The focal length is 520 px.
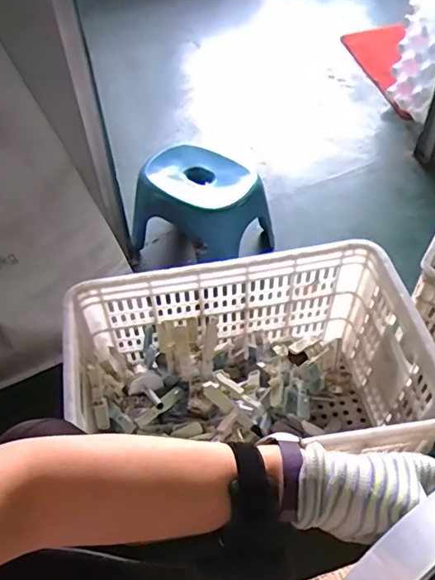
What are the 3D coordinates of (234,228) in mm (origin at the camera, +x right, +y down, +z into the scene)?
(34, -127, 1145)

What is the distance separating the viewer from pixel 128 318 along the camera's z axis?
0.926 m

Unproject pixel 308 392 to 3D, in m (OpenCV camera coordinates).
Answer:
(0.164, 0.185, 0.937)

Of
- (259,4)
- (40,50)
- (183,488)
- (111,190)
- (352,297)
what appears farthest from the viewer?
(259,4)

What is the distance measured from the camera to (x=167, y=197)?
1190 mm

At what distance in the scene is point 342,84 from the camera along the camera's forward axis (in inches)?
69.34

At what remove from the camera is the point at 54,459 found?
31.4 centimetres

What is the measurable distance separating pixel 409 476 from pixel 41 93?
82.6 centimetres

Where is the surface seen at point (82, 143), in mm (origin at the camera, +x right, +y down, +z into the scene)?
(-243, -259, 970)

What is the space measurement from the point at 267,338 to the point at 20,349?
48.6 centimetres

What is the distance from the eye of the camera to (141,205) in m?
1.181

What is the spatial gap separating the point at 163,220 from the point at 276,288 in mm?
438

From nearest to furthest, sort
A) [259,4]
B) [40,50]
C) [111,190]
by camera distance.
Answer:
[40,50] → [111,190] → [259,4]

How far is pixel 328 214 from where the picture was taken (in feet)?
4.604

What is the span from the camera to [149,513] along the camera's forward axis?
338mm

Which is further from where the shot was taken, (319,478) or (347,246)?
(347,246)

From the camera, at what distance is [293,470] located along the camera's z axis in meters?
0.373

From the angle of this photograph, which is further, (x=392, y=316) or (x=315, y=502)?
(x=392, y=316)

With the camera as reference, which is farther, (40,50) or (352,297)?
(352,297)

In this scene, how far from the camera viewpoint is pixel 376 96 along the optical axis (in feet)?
5.534

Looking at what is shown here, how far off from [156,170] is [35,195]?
0.261 meters

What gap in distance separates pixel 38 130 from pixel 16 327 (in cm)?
35.8

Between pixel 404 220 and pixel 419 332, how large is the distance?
0.690 metres
